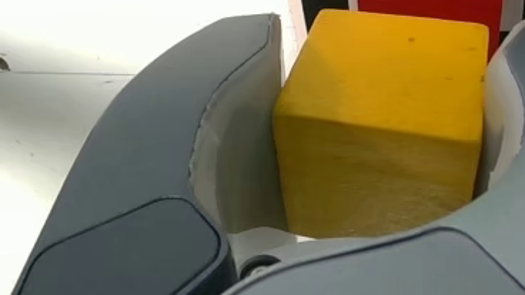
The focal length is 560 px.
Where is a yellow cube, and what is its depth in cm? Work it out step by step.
Pixel: (378, 107)
Opposite edges: (275, 120), (481, 133)
Size in pixels = √((481 - 275)² + (133 - 120)²) = 206 px
True size ≈ 3.8 cm
Distance from the camera = focal length × true size / size in pixels = 560 × 3.8 / 206 = 10.3 cm
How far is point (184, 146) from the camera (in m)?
0.083
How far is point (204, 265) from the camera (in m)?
0.066
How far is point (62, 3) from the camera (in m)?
0.247
